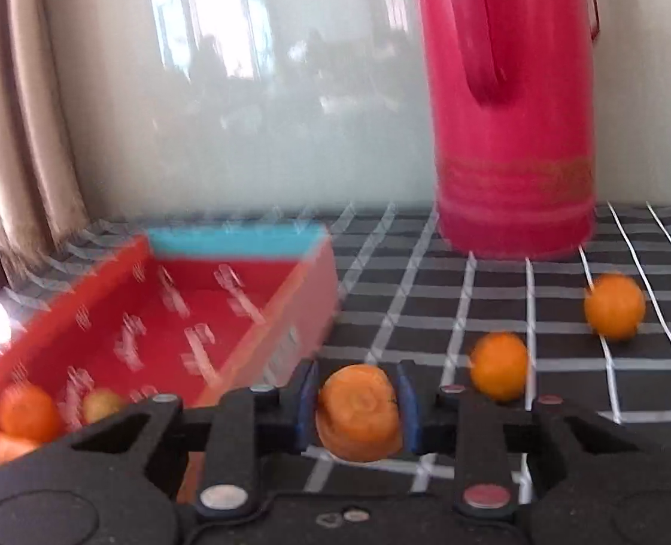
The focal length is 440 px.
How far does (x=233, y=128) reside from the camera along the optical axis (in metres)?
0.54

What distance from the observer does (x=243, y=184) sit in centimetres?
56.7

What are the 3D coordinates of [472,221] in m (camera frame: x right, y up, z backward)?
(0.111, 0.042, -0.349)

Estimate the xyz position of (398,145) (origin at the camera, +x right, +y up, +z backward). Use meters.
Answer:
(0.069, 0.141, -0.476)

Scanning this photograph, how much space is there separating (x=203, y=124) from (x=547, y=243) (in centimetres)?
44.4

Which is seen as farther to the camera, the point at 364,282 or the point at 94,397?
the point at 364,282

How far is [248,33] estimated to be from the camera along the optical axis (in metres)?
0.47

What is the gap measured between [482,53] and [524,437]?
247 mm

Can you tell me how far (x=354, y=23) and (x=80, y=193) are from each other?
0.52m

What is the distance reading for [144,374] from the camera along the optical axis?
276mm

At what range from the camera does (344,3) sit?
0.42 metres

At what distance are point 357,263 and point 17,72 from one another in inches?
23.43

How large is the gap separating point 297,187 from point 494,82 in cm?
31.6

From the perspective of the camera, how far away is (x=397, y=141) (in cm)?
47.5

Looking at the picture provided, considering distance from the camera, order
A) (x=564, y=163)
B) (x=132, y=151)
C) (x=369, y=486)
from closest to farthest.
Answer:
(x=369, y=486)
(x=564, y=163)
(x=132, y=151)

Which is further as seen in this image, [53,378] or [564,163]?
[564,163]

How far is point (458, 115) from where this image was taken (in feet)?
1.04

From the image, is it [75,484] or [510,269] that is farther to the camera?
[510,269]

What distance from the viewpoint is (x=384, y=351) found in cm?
26.7

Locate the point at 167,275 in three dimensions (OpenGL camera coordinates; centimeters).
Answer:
(-14.4, -0.3, -36.4)

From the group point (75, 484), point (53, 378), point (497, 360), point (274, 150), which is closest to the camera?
point (75, 484)

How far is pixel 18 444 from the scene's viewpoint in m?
0.18

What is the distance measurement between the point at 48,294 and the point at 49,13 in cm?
51.4
